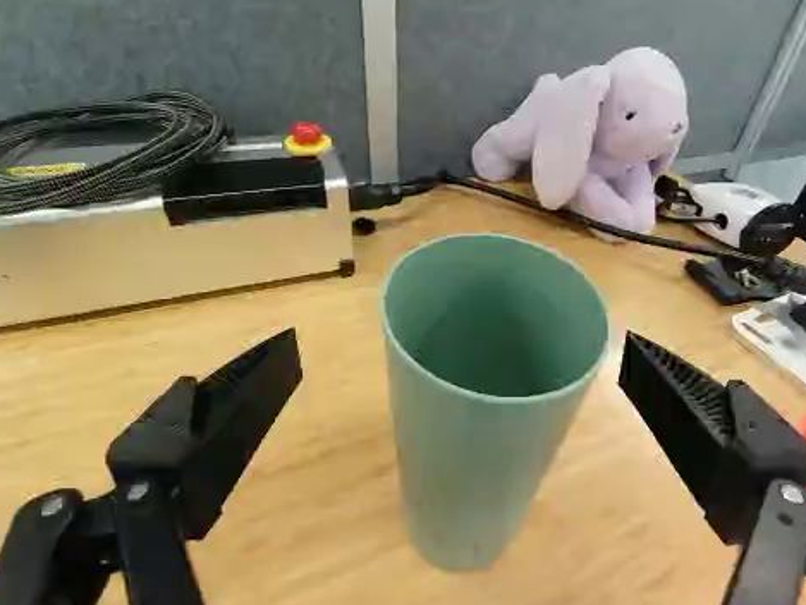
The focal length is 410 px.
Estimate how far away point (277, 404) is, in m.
0.161
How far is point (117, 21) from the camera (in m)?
0.388
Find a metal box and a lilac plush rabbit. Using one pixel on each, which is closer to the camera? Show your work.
Metal box: pixel (71, 262), depth ~ 30.2 cm
Lilac plush rabbit: pixel (612, 134), depth ~ 44.5 cm
Depths: 30.2 < 44.5
Answer: metal box
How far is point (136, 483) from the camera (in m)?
0.102
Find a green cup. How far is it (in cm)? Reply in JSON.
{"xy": [482, 471], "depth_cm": 14.3}
